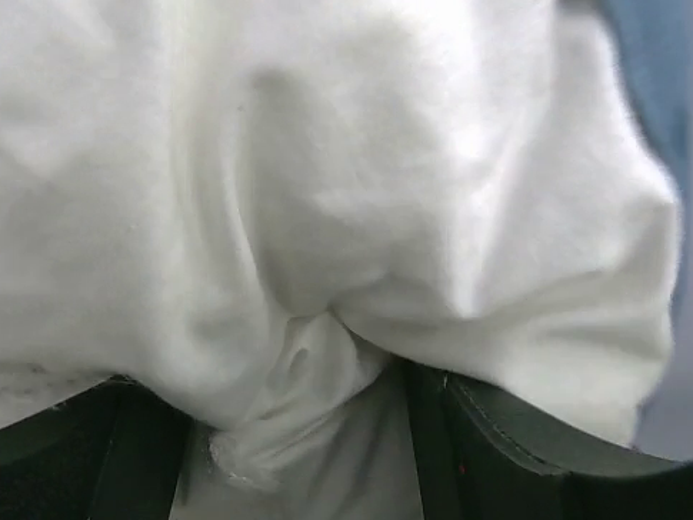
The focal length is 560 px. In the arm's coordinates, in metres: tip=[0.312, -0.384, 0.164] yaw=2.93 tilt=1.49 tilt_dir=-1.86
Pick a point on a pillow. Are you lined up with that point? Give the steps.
Pillow: at (222, 143)
Where the gripper would land, going straight down: (299, 348)
Gap right in the image ≈ -0.058 m
Gap up in the image ≈ -0.001 m
Image right, in the arm's axes = (cos(yaw), sin(yaw)) = (cos(2.93), sin(2.93)) = (-0.978, 0.210)
Image up, in the arm's axes = (-sin(yaw), cos(yaw)) = (-0.210, -0.978)
Move = gap right * image right + gap up * image up = -0.058 * (-0.978, 0.210) + (-0.001) * (-0.210, -0.978) = (0.057, -0.011) m
Target = tip + move = (0.312, -0.384) + (0.057, -0.011) = (0.369, -0.395) m
Distance to move = sqrt(0.057^2 + (-0.011)^2) = 0.058 m
Lined up (within 0.02 m)? 0.058 >= 0.02, so no
